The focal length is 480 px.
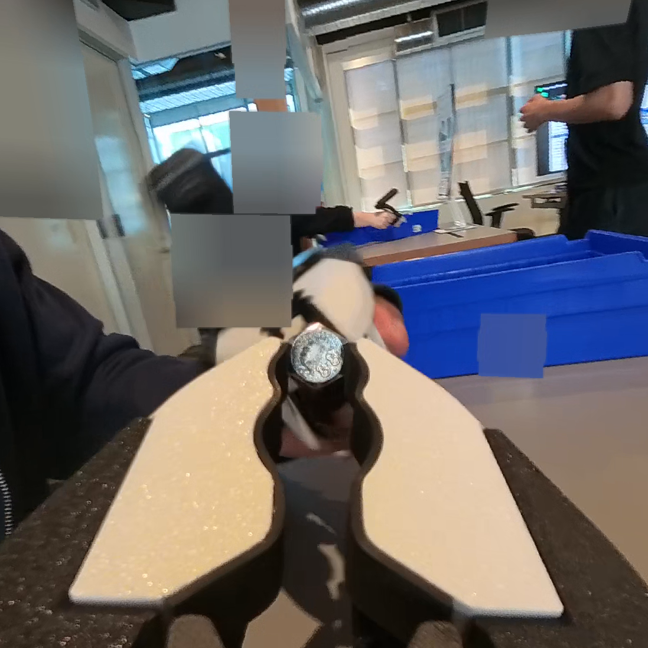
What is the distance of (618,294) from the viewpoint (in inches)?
17.48

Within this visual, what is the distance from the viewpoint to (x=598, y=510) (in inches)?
10.32

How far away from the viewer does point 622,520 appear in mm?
251

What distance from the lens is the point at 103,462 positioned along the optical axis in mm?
82

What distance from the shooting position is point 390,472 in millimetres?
83

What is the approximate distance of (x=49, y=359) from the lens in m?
0.377

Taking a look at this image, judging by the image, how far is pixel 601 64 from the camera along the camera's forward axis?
5.342ft

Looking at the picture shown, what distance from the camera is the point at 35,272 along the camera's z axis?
8.558 feet

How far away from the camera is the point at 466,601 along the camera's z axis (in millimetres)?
61
